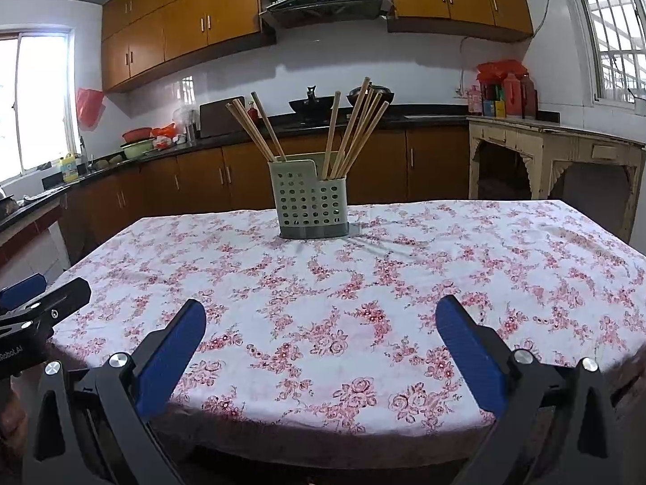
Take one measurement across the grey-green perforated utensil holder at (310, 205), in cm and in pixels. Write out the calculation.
Physical size ≈ 12.5 cm
Edges: (274, 199), (346, 193)
Size in the image = sqrt((346 - 274)^2 + (199 - 193)^2) = 72 px
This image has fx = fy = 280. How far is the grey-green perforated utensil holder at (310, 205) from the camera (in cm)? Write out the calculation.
Distance from the camera = focal length * physical size / size in the image = 280 * 12.5 / 72 = 48.6 cm
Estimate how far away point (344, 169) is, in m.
0.45
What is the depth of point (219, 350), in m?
0.26
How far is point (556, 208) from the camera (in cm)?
50.3
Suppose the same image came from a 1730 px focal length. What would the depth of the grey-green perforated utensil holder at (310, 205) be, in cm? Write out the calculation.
Distance from the camera = focal length * physical size / size in the image = 1730 * 12.5 / 72 = 300.3 cm
